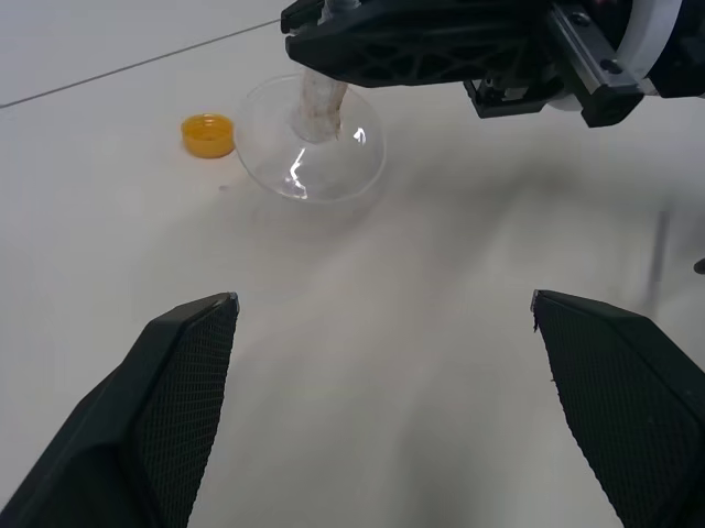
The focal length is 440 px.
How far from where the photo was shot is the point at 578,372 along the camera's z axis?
0.271 ft

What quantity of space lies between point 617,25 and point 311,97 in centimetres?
10.7

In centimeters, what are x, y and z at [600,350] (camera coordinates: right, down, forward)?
(4.4, 1.5, 7.6)

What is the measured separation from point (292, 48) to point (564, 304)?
0.337 ft

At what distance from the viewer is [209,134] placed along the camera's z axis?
10.53 inches

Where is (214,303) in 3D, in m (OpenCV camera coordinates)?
(-0.029, 0.008, 0.092)

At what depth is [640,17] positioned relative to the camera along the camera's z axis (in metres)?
0.140

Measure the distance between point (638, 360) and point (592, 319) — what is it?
1.3 centimetres

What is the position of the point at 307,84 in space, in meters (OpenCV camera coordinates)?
(-0.016, -0.066, 0.157)

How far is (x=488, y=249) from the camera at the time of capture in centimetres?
25.7

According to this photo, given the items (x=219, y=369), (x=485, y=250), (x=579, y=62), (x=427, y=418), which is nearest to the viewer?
(x=219, y=369)

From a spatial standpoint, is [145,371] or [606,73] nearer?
[145,371]

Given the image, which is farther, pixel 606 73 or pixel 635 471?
pixel 606 73

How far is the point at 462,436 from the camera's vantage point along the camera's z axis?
0.174 metres

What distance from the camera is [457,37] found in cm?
12.8

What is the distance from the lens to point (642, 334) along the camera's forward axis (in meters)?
0.071

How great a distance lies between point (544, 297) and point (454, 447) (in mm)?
98

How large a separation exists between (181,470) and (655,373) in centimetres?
7.4

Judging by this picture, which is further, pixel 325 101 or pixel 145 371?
pixel 325 101

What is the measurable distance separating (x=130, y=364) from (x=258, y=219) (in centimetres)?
18.4

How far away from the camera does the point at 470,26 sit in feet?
0.418

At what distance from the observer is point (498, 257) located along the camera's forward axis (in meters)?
0.253

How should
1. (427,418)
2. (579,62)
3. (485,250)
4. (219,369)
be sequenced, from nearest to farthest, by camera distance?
(219,369), (579,62), (427,418), (485,250)
